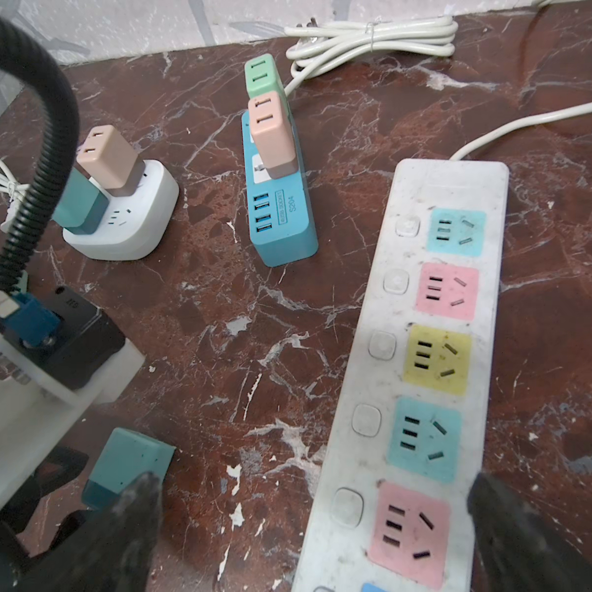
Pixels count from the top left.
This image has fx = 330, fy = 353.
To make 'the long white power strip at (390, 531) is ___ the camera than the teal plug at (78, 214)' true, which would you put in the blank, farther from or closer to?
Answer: closer to
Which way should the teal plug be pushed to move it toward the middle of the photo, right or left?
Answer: right
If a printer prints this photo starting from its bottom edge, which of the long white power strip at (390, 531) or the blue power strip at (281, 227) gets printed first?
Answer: the long white power strip
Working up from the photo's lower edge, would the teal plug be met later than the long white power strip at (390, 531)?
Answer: yes
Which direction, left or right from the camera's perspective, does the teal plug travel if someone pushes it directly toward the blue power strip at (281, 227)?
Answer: right
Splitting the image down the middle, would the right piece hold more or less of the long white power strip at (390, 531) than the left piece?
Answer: more
